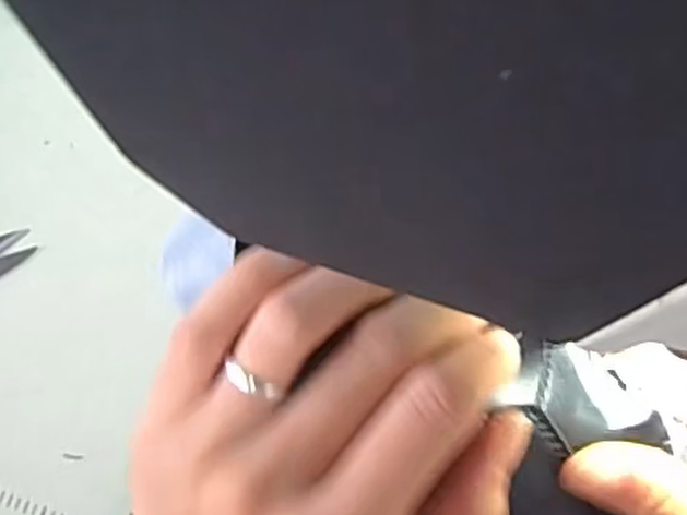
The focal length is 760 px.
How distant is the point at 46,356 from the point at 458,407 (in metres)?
0.33

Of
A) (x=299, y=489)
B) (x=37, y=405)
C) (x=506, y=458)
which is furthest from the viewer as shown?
(x=37, y=405)

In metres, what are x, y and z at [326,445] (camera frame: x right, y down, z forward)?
(-0.005, 0.046, 0.191)

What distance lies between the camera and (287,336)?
0.19 metres

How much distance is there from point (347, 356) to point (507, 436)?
51 mm

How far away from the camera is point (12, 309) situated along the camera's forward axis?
1.468 ft

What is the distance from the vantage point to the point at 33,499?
42.0cm

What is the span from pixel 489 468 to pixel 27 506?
0.981ft

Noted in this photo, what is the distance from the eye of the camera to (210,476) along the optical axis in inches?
7.60

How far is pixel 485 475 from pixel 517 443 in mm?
12

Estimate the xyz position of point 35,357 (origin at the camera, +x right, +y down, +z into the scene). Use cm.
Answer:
(-18.3, 5.9, 44.5)

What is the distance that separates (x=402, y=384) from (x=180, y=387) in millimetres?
57

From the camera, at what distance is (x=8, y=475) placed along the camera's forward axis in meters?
0.42

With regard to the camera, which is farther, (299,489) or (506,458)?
(506,458)

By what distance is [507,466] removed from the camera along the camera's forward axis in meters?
0.21

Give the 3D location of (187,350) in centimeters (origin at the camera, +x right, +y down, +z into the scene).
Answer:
(-4.0, 2.4, 19.6)

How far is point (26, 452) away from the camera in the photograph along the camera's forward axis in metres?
0.43

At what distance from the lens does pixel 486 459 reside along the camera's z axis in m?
0.21

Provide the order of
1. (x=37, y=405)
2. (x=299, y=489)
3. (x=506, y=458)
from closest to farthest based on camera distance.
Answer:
(x=299, y=489), (x=506, y=458), (x=37, y=405)

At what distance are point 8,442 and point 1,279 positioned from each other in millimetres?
97

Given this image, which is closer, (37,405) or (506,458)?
(506,458)

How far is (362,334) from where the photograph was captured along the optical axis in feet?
0.65
